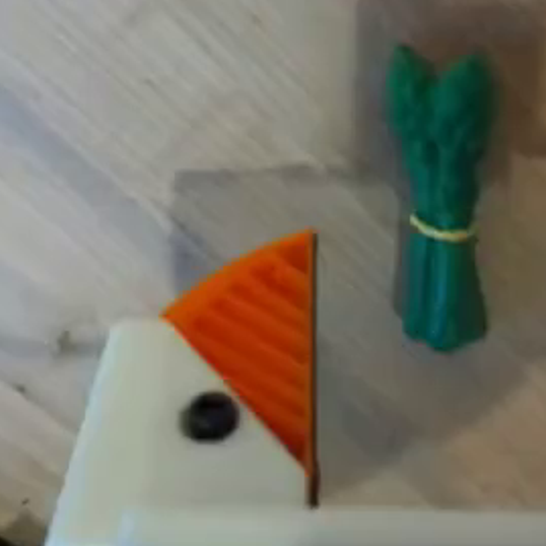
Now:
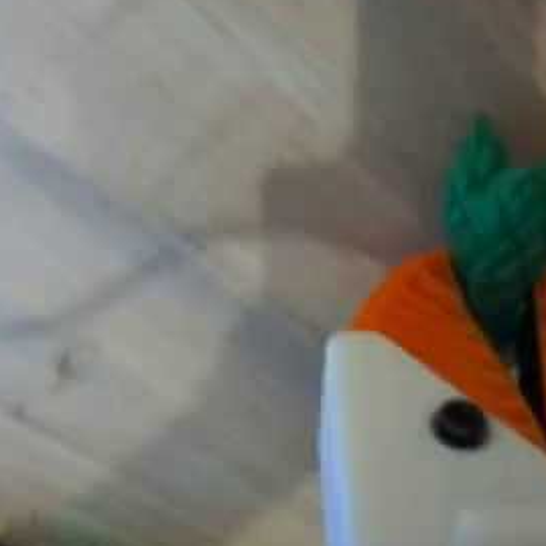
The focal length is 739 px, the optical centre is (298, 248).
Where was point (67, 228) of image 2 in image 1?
[75, 208]
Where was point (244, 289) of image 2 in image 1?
[218, 266]
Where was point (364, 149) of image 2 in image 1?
[313, 141]
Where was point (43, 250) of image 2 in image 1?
[54, 228]
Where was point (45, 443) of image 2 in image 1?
[43, 419]
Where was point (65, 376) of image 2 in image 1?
[65, 351]
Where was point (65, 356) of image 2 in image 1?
[66, 330]
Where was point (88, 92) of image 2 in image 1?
[97, 91]
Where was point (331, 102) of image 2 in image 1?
[286, 102]
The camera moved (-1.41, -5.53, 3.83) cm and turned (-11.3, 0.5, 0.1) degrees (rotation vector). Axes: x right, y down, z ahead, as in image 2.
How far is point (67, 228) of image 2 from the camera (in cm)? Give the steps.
Match in image 1: (75, 208)
Lens distortion: small
Without the rotation = (75, 208) rotated by (11.3, -0.5, -0.1) degrees = (61, 58)
Parallax in y = 58 - 228 = -170 px
Pixels from centre = 58 - 248 = -190 px
Depth = (focal length * move down - pixels from centre * move ahead) / parallax = (739 * (-5.53) - (-190) * 3.83) / (-170) = (-4086.67 - (-727.7)) / (-170) = -3358.97 / (-170) = 19.8 cm
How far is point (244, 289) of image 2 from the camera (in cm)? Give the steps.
Match in image 1: (218, 266)
Lens distortion: small
Without the rotation = (218, 266) rotated by (11.3, -0.5, -0.1) degrees = (210, 119)
Parallax in y = 119 - 289 = -170 px
Pixels from centre = 119 - 248 = -129 px
Depth = (focal length * move down - pixels from centre * move ahead) / parallax = (739 * (-5.53) - (-129) * 3.83) / (-170) = (-4086.67 - (-494.07)) / (-170) = -3592.6 / (-170) = 21.1 cm
